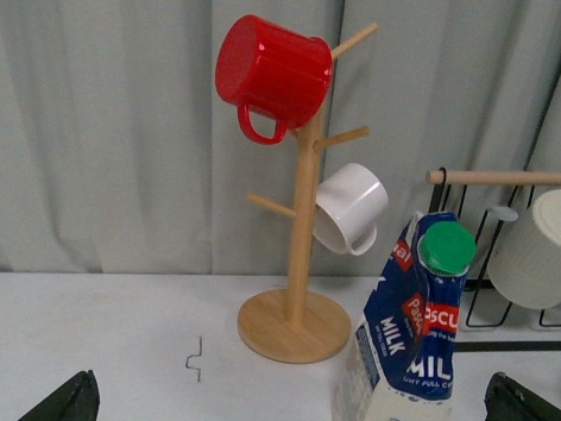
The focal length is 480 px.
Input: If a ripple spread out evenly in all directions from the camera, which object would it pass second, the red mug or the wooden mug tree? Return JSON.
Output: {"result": "the wooden mug tree"}
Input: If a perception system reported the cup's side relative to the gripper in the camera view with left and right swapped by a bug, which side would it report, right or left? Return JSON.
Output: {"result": "left"}
